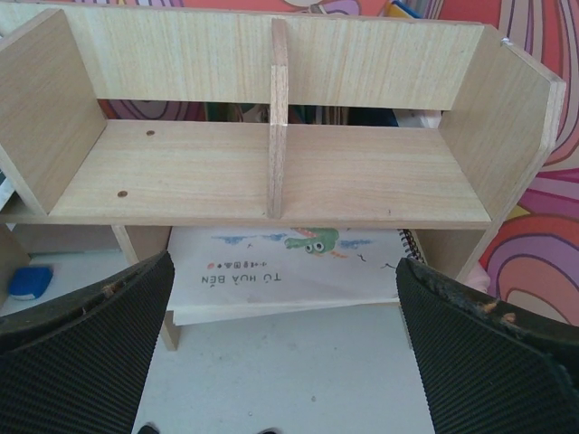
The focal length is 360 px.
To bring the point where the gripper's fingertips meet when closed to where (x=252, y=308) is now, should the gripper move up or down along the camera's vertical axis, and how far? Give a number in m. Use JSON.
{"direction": "down", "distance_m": 0.073}

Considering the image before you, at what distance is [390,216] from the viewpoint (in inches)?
11.88

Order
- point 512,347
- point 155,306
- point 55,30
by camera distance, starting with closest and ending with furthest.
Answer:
point 512,347
point 155,306
point 55,30

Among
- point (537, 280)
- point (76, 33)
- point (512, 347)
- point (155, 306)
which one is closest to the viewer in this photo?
point (512, 347)

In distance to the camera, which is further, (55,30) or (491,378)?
(55,30)

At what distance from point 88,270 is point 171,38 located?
0.387 m

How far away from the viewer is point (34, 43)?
26.7 cm

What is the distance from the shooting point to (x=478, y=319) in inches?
3.44

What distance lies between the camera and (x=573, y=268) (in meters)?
0.375

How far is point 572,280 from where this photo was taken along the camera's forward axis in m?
0.378

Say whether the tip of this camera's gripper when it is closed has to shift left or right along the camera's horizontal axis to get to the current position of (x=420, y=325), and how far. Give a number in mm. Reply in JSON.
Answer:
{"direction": "right", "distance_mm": 48}

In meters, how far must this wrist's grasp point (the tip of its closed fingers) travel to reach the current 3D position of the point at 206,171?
0.207

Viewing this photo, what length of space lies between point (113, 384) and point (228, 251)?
311 mm

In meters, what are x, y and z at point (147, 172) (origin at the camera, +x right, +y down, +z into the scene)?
(-0.129, -0.045, 0.327)

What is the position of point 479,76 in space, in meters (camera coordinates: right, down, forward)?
(0.173, -0.131, 0.323)

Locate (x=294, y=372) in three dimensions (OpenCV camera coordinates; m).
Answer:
(0.008, 0.193, 0.454)

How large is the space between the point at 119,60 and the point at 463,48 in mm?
317

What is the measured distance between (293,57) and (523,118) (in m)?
0.197

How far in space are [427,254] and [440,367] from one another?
34.2 cm

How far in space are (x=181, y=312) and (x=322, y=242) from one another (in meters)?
0.175

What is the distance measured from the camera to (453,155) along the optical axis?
0.367 metres

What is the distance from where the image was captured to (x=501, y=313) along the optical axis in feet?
0.284

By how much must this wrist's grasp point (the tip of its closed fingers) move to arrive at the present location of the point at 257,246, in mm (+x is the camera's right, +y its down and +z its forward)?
(-35, 12, 268)

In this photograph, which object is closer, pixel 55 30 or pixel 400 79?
pixel 55 30

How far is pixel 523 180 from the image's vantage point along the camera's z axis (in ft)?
0.882

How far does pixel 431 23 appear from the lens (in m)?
0.313

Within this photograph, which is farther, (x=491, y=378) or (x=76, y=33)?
(x=76, y=33)
